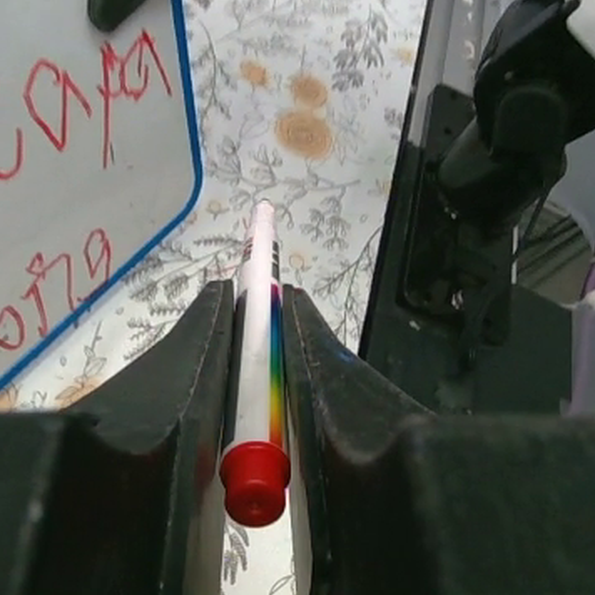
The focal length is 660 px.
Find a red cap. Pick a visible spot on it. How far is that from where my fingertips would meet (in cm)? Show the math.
Where the fingertips would meet: at (258, 299), depth ≈ 14.9 cm
Red cap: at (256, 468), depth ≈ 9.3 cm
Ahead = object depth − fingertip depth = 9.3 − 14.9 = -5.6 cm
Right of the fingertips ≈ 0.0 cm
Down from the fingertips ≈ 1.7 cm
Straight-line distance = √(ahead² + right² + down²) = √((-5.6)² + 0.0² + 1.7²) = 5.9 cm
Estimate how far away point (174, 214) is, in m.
0.34
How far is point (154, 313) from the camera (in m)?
0.32
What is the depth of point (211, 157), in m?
0.39
